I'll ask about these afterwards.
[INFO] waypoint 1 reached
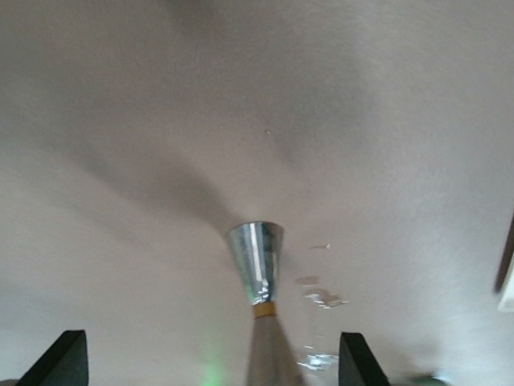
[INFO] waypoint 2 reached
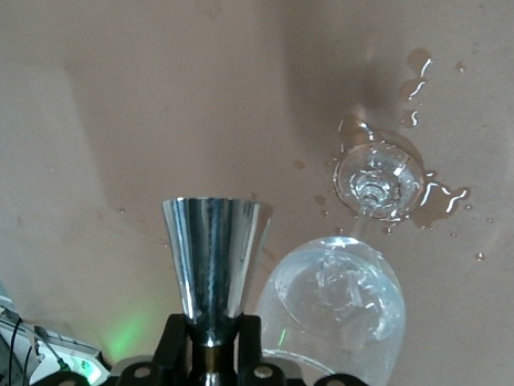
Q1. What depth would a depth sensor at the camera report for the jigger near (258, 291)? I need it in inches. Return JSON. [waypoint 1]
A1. {"estimate_in": 10.6}

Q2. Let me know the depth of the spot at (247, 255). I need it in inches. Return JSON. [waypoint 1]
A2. {"estimate_in": 10.9}

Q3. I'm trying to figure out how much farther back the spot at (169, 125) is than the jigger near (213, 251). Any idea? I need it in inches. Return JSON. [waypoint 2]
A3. {"estimate_in": 9.8}

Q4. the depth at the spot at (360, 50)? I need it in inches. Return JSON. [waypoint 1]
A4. {"estimate_in": 6.5}

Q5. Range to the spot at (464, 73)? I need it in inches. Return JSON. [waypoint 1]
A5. {"estimate_in": 7.2}

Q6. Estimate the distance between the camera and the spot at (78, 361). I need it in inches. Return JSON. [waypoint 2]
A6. {"estimate_in": 29.0}

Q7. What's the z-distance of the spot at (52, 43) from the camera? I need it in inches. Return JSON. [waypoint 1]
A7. {"estimate_in": 5.7}

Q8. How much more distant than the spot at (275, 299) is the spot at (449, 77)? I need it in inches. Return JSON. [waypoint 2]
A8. {"estimate_in": 1.5}

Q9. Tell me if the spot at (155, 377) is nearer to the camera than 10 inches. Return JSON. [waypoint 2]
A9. {"estimate": true}

